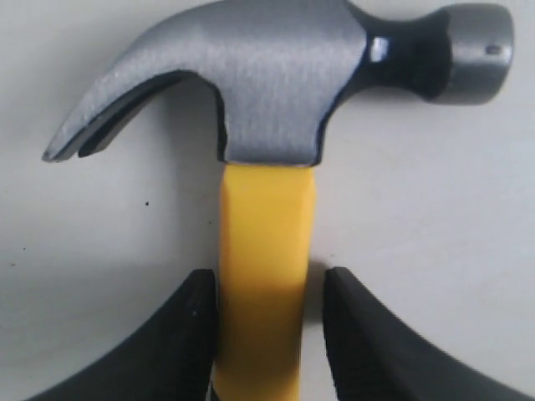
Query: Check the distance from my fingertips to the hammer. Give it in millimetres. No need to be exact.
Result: 68 mm
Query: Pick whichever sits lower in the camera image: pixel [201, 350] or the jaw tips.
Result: pixel [201, 350]
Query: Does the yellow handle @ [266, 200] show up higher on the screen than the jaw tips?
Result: yes
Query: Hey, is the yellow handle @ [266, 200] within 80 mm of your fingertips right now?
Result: yes
